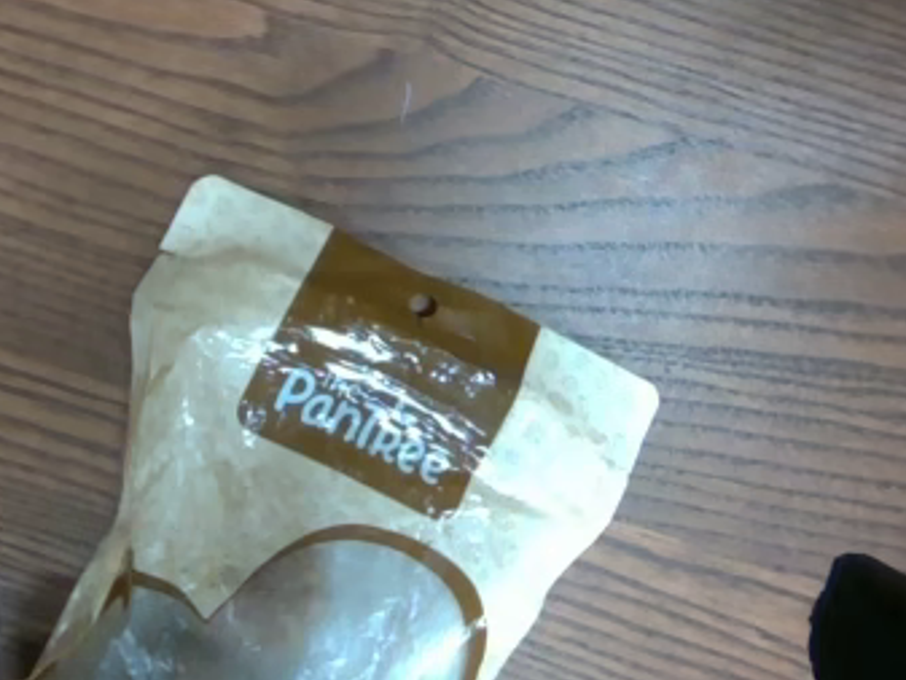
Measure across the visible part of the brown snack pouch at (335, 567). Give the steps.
Real size ~ 12.6 cm
Opposite edges: (127, 480), (517, 643)
Size in the image = sqrt((517 - 127)**2 + (643 - 480)**2) = 423 px
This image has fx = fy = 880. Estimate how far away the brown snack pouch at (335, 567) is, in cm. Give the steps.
Depth = focal length * real size / size in the image = 880 * 12.6 / 423 = 26.2 cm
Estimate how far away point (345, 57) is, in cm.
26.7
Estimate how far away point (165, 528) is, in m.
0.231
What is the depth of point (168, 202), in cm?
26.8
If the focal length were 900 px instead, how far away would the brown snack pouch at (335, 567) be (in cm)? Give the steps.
Depth = focal length * real size / size in the image = 900 * 12.6 / 423 = 26.8 cm
